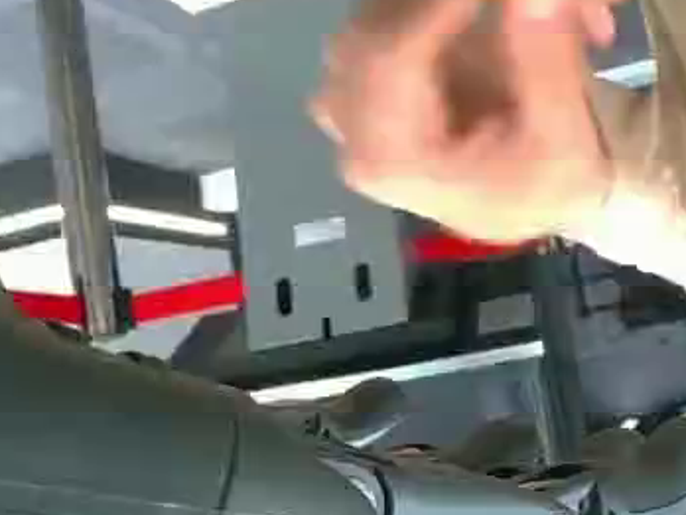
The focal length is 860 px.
Seen from the camera, point 249,95 lies at a depth of 47 inches.
Point 257,281 lies at roughly 44 inches from the camera.
Point 308,178 and point 328,294 sit about 6 inches from each other.
Looking through the camera, point 123,326 is about 59 inches away.
Looking through the camera, point 308,178 is about 45 inches away.
